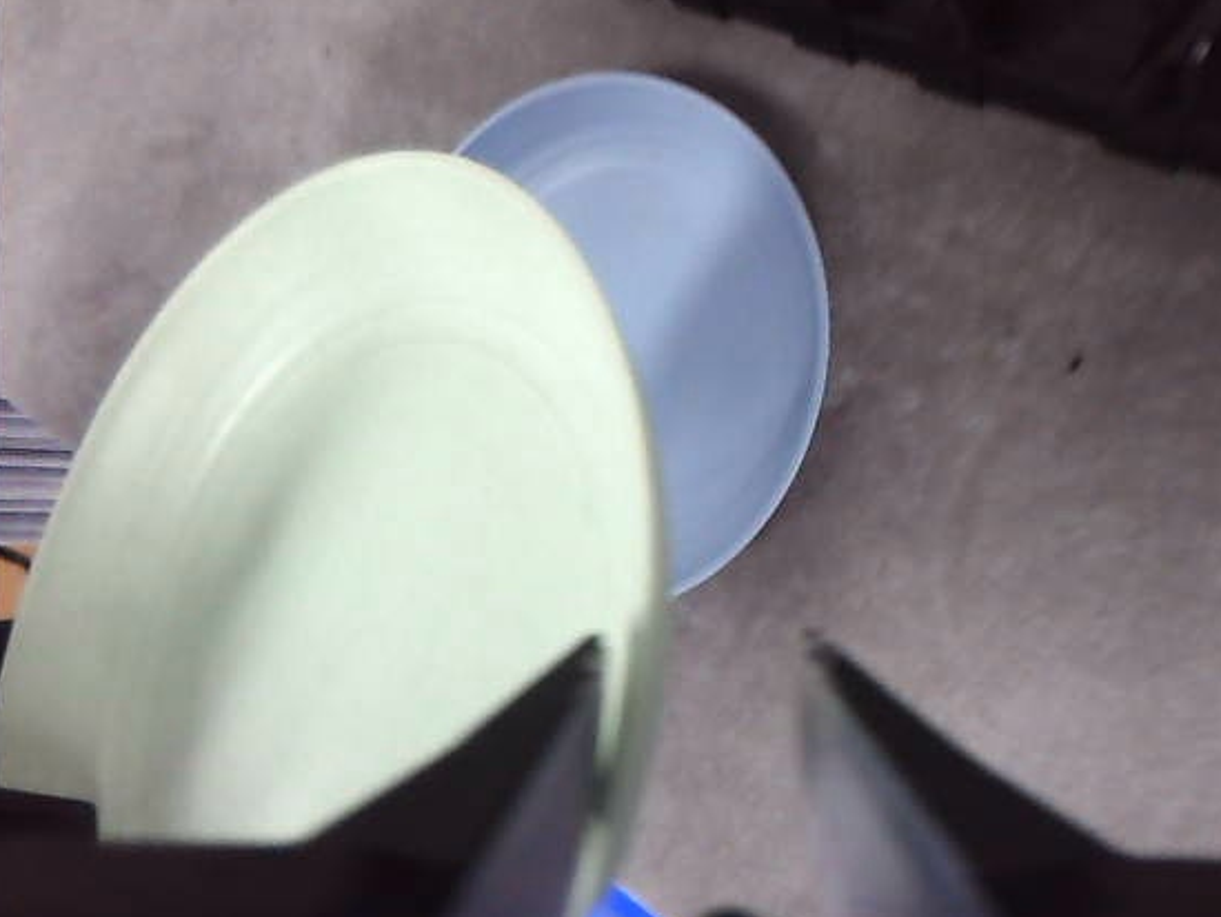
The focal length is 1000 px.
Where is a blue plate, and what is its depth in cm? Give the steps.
Location: (682, 212)
Endpoints: (582, 77), (784, 492)
Size in the image = sqrt((784 - 582)^2 + (492 - 77)^2) = 462 px
True size: about 17.5 cm
Distance = focal length * true size / size in the image = 1000 * 17.5 / 462 = 37.9 cm
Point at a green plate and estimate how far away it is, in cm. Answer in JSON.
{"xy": [360, 491], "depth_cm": 19.3}
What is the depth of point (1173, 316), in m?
0.313
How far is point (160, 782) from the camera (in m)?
0.200
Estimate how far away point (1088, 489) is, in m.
0.324
